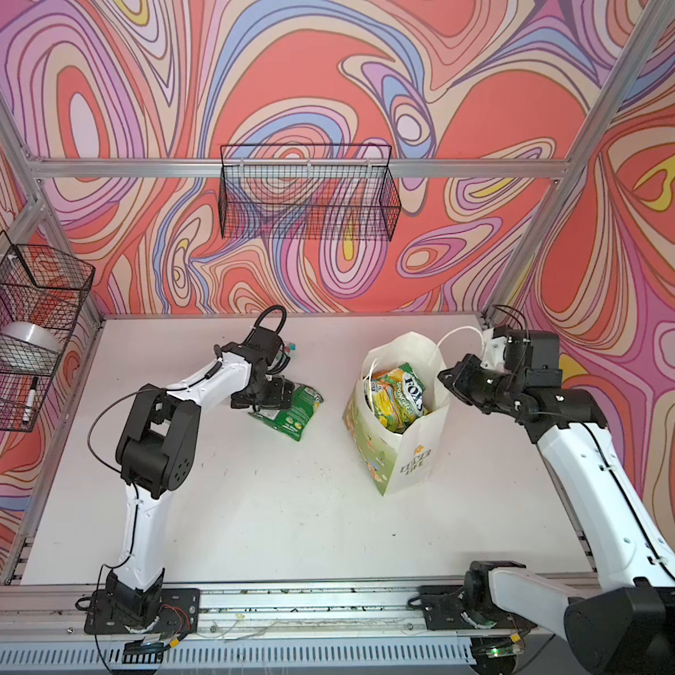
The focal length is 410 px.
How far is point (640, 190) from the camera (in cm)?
76.6
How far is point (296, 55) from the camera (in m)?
0.791
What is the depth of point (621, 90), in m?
0.796
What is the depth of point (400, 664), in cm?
70.8
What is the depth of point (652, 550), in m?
0.408
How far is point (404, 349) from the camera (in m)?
0.858
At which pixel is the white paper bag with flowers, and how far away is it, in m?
(395, 461), 0.765 m
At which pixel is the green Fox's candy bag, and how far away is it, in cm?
(292, 421), 97.3 cm
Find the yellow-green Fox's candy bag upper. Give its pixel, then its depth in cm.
(396, 395), 82.9 cm
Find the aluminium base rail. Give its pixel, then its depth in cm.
(246, 628), 73.7 cm
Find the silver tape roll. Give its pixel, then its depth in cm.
(32, 336), 74.8 cm
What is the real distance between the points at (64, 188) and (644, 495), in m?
1.350
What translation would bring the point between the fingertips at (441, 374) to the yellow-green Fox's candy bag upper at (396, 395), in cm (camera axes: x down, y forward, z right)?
4.4, 3.9, -7.5
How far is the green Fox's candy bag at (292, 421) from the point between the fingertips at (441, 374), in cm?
35.3
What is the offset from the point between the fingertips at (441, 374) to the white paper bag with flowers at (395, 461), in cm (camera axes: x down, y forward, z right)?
16.0, -2.5, -9.6
